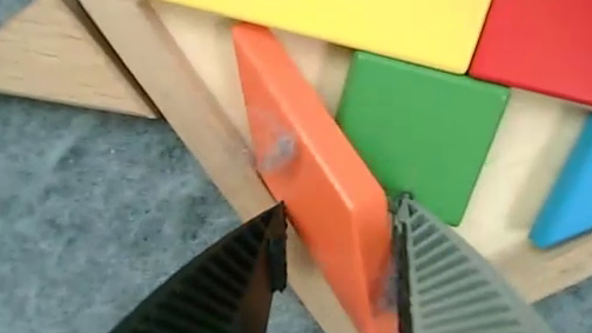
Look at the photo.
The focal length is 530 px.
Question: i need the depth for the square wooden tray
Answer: Roughly 110 mm.

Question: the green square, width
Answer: Roughly 34 mm.

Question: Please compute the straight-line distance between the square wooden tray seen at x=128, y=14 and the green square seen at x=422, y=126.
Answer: Roughly 66 mm.

